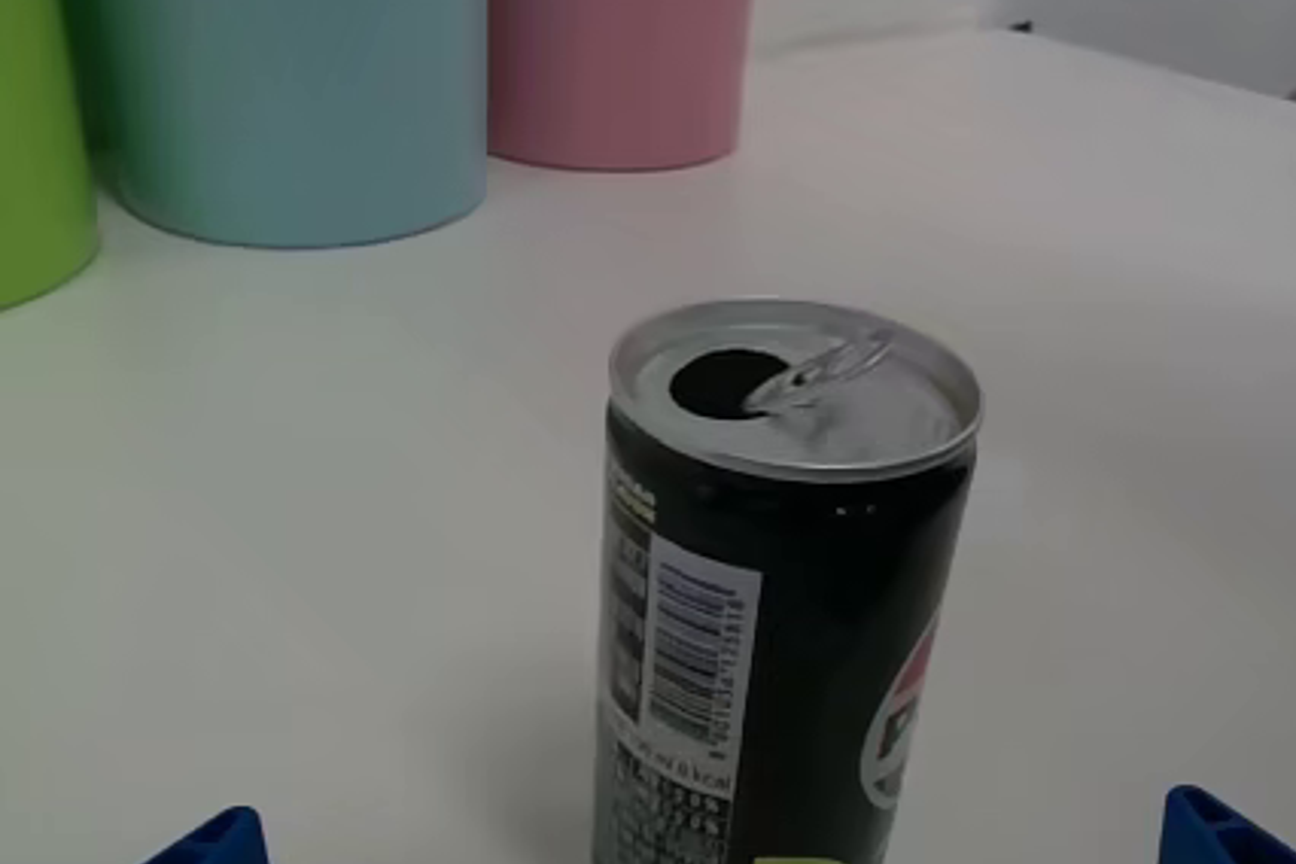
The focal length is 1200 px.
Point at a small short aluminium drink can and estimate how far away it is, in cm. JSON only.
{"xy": [786, 640], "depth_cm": 15.9}
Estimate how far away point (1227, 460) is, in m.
0.372
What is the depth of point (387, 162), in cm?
45.6
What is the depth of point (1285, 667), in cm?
28.6
